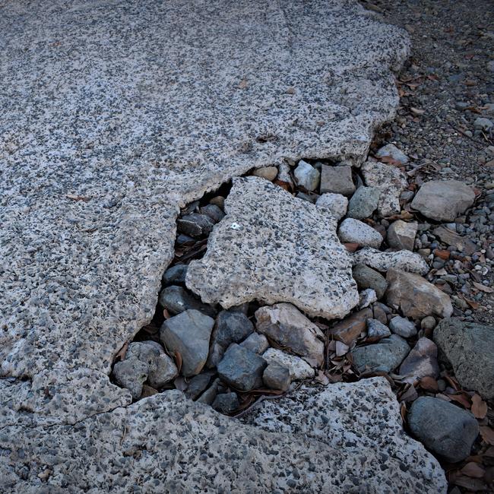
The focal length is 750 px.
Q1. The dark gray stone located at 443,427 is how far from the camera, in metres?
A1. 1.234 m

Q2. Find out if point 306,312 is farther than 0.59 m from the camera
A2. yes

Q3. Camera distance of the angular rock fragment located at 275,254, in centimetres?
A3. 140.5 cm

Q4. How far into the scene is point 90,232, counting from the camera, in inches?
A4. 56.1 in

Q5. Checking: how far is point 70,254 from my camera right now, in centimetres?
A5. 138.0 cm

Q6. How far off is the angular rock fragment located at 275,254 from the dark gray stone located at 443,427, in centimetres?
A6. 42.6 cm

